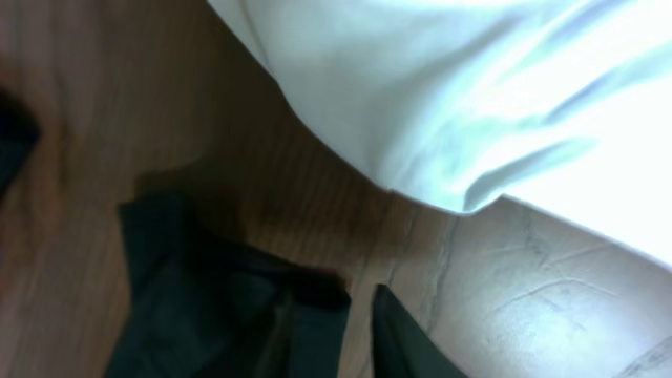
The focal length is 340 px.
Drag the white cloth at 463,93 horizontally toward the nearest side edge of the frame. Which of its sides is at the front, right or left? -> Right.
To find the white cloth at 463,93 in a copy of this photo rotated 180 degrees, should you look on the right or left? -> Left.
